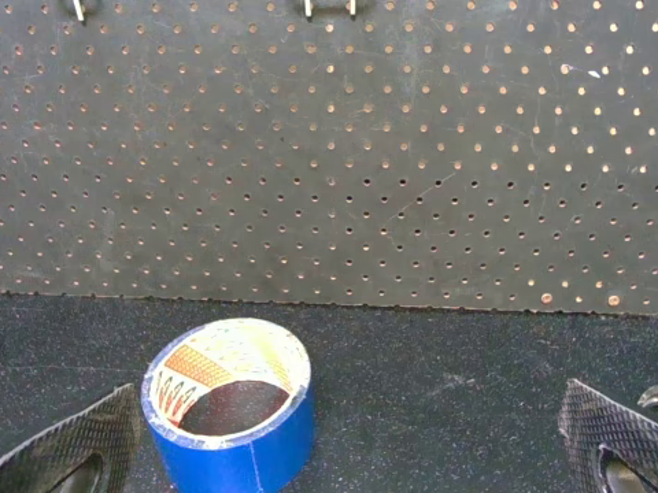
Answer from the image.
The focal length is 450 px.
Determine whether the spot at (411, 89) is positioned at a distance of less than 640 millimetres from the camera. (yes/no)
Answer: Yes
As seen in the photo, which lies farther from the camera: the spot at (535, 458) or the spot at (520, 174)?
Answer: The spot at (520, 174)
Range to the spot at (480, 386)? In mm, please. A rough figure will do. Write numbers in words.
Answer: Two hundred eighty-eight millimetres
